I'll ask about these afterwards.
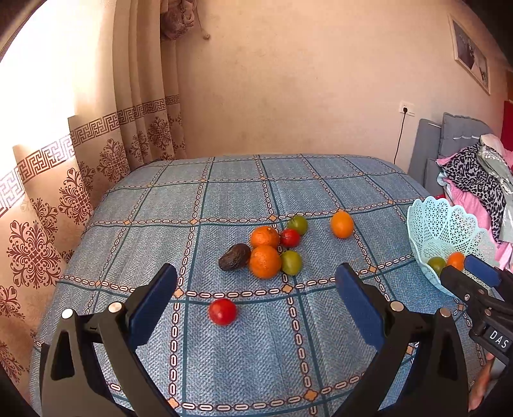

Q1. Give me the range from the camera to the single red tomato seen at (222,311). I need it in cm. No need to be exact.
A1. 17cm

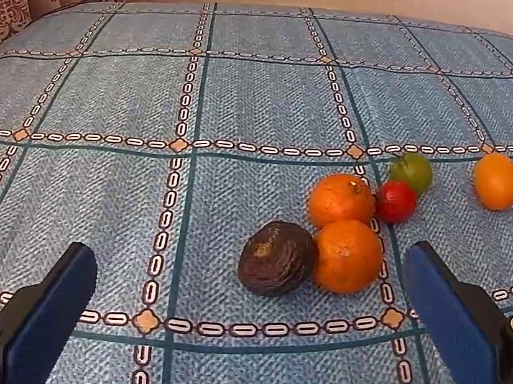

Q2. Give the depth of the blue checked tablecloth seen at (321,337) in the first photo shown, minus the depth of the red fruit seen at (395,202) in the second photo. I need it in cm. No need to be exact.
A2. -5cm

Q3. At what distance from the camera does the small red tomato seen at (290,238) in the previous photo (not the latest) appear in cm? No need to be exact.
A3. 26cm

